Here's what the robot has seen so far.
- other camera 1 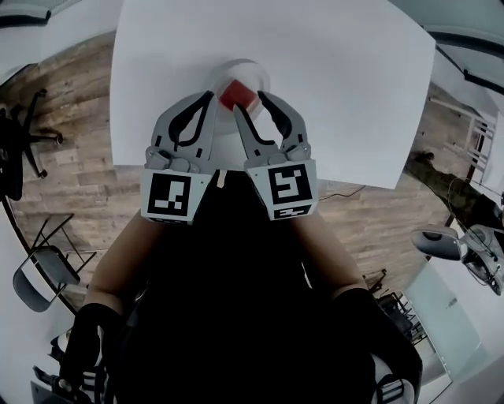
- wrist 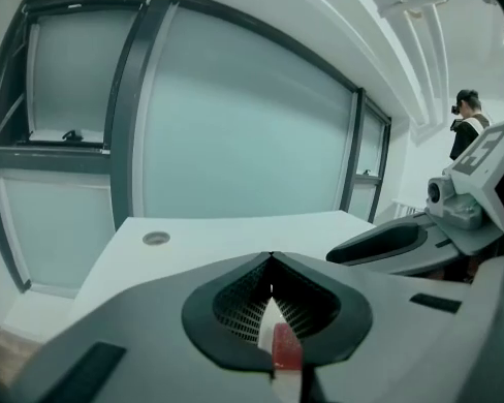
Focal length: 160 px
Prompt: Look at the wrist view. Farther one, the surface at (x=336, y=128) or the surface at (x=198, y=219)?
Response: The surface at (x=336, y=128).

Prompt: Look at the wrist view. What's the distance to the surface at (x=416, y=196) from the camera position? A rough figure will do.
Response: About 1785 millimetres.

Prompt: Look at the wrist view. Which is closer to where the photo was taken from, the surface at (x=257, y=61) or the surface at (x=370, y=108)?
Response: The surface at (x=257, y=61).

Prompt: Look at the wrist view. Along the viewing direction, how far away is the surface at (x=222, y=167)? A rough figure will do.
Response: About 817 millimetres.

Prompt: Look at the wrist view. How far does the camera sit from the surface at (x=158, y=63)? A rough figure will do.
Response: About 511 millimetres.

